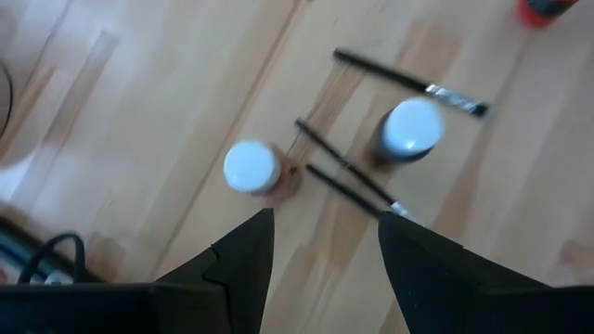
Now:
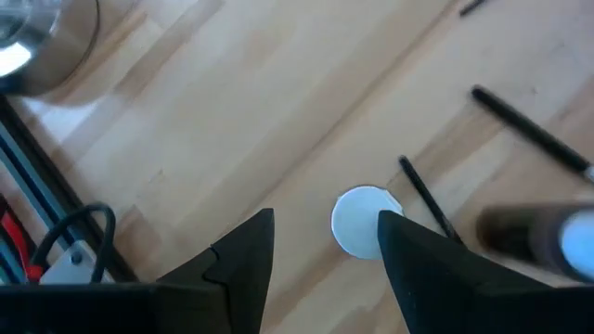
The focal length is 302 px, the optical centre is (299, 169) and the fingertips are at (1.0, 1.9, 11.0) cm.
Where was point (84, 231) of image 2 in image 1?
[55, 264]
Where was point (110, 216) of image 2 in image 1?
[77, 240]
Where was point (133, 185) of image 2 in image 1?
[87, 213]
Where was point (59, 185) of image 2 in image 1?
[21, 236]
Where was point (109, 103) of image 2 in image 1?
[42, 153]
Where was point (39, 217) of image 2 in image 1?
[9, 267]
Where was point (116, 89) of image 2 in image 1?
[46, 139]
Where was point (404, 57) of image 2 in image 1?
[278, 41]
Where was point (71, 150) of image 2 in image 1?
[21, 205]
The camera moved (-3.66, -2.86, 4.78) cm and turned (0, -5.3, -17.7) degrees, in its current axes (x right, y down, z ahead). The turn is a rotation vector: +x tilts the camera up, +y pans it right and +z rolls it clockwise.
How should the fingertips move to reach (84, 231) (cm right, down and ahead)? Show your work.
In image 1: (55, 264)
Lens distortion: small
With the camera's turn undone = (55, 264) rotated by (0, 5.3, 17.7) degrees = (82, 188)
Disparity in y = 188 - 231 = -43 px
Pixels from centre = 188 - 169 = 19 px
Depth = (focal length × move down - pixels from centre × move ahead) / disparity = (302 × (-2.86) - 19 × 4.78) / (-43) = (-863.72 - 90.82) / (-43) = -954.54 / (-43) = 22.2 cm
Right of the camera ≈ -16.0 cm
Down from the camera ≈ 4.6 cm
Offset = (right, down, depth) - fingertips = (-16.0, 4.6, 22.2) - (1.0, 1.9, 11.0) = (-17.0, 2.7, 11.2) cm
Would the fingertips close on that exact spot? no
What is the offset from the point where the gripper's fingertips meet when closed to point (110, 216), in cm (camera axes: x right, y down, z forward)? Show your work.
In image 1: (77, 240)
Lens distortion: small
With the camera's turn undone = (77, 240) rotated by (0, 5.3, 17.7) degrees = (107, 173)
Disparity in y = 173 - 216 = -43 px
Pixels from centre = 173 - 169 = 4 px
Depth = (focal length × move down - pixels from centre × move ahead) / disparity = (302 × (-2.86) - 4 × 4.78) / (-43) = (-863.72 - 19.12) / (-43) = -882.84 / (-43) = 20.5 cm
Right of the camera ≈ -13.0 cm
Down from the camera ≈ 3.2 cm
Offset = (right, down, depth) - fingertips = (-13.0, 3.2, 20.5) - (1.0, 1.9, 11.0) = (-14.0, 1.3, 9.5) cm
Would the fingertips close on that exact spot? no
